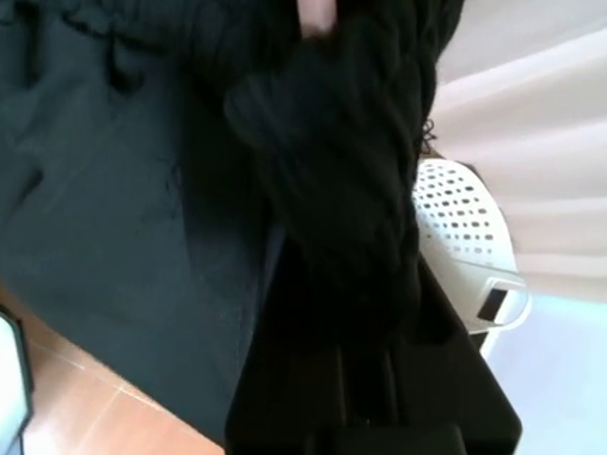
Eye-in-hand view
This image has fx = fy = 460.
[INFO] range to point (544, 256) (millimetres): 1127
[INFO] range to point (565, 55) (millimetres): 592
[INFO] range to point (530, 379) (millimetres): 1199
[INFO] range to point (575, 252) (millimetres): 1024
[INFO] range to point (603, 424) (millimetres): 1001
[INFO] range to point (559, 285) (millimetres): 1209
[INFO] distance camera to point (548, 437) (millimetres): 1077
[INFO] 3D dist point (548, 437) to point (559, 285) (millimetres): 387
